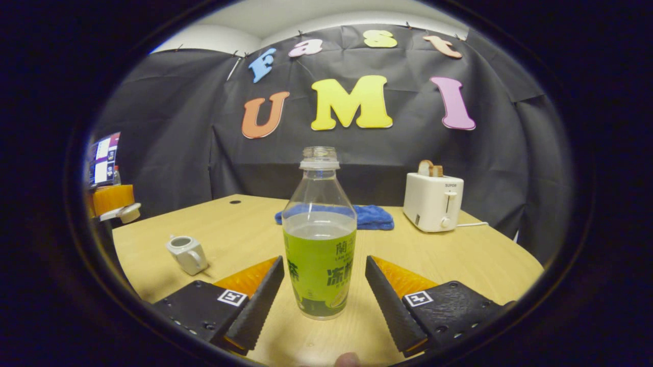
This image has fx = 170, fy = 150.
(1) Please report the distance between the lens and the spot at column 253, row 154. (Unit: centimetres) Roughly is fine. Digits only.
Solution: 81
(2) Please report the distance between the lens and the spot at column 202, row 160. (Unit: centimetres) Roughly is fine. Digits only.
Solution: 88
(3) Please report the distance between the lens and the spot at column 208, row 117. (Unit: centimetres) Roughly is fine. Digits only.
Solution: 88
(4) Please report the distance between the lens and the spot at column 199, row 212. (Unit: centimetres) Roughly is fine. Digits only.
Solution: 48
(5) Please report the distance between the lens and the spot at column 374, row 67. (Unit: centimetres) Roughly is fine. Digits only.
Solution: 58
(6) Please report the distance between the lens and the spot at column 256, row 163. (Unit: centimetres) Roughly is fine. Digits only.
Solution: 80
